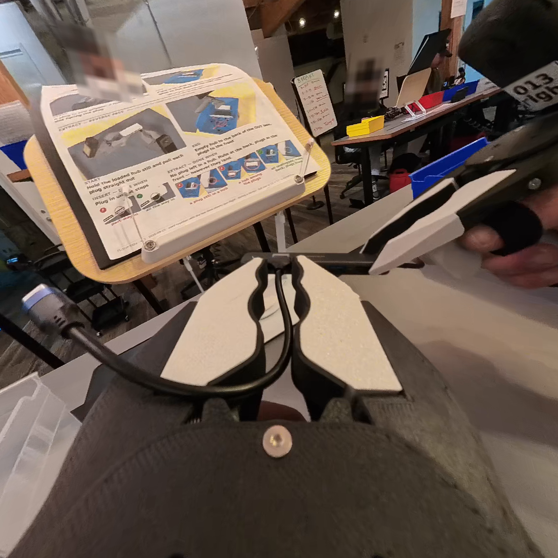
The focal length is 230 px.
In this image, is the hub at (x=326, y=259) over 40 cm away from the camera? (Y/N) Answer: N.
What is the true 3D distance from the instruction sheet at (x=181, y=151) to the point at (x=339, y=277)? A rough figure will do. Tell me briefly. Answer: Around 30 cm, point to point.
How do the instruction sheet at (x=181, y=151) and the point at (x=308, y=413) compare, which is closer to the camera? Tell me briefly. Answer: The point at (x=308, y=413) is closer.
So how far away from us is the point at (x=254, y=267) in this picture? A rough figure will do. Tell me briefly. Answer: It's about 11 cm away.
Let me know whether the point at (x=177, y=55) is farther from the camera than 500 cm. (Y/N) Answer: N.
